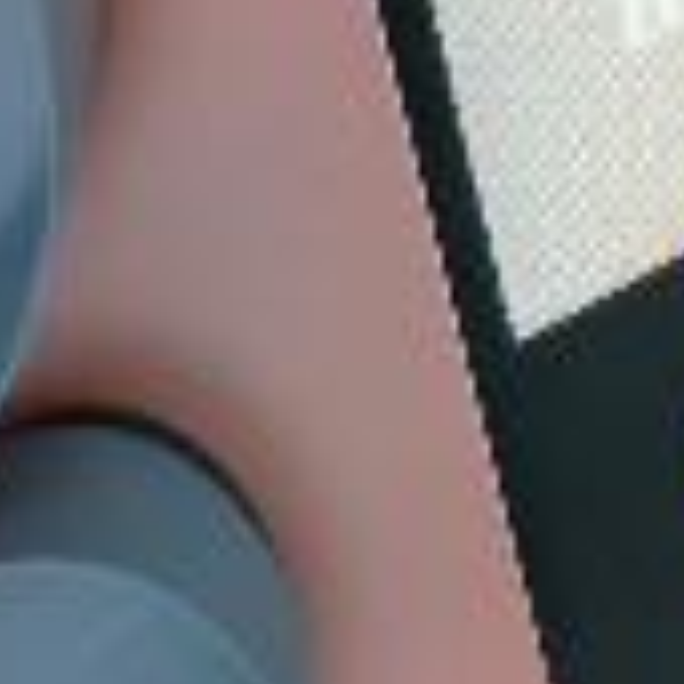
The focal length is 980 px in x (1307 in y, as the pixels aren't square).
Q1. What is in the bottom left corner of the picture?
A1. It is a smooth, rounded blue-grey object with a lighter curved edge.

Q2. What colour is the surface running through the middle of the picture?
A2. Dusty pink

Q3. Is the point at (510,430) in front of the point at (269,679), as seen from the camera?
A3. no

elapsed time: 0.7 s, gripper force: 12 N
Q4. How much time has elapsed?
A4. The elapsed time is 0.7 s.

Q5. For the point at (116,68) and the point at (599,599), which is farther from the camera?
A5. the point at (599,599)

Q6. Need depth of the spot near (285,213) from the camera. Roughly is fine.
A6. 225 mm

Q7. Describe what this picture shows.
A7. A blurry close-up shows a pinkish surface with rounded blue-grey parts on the left and a dark-edged item with a pale panel on the right.

